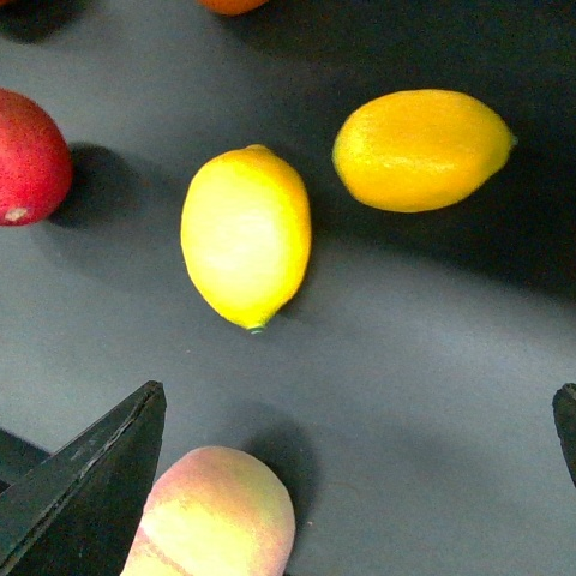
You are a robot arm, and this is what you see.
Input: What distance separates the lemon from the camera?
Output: 219 mm
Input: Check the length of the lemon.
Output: 89 mm
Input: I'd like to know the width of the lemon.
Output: 63 mm
